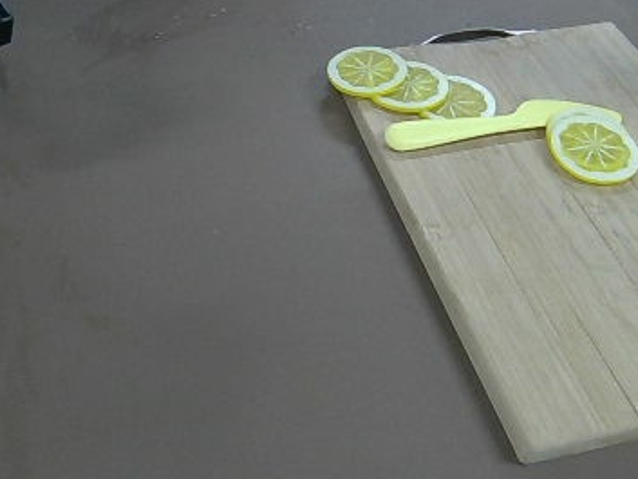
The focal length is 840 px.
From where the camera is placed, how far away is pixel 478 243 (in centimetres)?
51.6

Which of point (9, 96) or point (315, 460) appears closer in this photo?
point (315, 460)

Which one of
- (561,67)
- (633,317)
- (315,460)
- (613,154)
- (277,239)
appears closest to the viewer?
(315,460)

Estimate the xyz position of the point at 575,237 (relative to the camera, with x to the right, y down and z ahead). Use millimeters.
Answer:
(157, -2, 526)

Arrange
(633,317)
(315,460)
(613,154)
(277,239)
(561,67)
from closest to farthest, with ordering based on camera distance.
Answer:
(315,460), (633,317), (277,239), (613,154), (561,67)

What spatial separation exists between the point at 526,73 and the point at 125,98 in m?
0.299

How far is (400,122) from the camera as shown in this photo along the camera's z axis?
582mm

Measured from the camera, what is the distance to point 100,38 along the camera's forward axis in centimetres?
64.4

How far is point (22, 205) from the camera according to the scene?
20.51 inches

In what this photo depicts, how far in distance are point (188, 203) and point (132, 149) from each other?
0.065 meters

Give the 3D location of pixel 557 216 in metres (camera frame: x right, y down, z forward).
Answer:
(0.149, -0.015, 0.537)

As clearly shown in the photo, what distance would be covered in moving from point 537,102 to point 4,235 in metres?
0.371

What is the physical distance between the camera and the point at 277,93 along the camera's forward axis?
619 millimetres

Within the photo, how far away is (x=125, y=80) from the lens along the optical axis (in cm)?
61.2

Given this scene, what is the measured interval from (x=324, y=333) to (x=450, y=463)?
98mm

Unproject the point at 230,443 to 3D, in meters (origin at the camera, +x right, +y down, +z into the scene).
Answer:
(-0.045, 0.104, 0.430)

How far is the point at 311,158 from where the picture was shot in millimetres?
575

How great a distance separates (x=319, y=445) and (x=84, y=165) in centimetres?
24.8

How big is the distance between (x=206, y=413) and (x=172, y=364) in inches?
1.38

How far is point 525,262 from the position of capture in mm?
509

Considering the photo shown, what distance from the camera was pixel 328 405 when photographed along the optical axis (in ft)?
1.478

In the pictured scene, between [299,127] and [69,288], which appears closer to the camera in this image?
[69,288]

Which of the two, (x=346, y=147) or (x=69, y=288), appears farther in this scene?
(x=346, y=147)
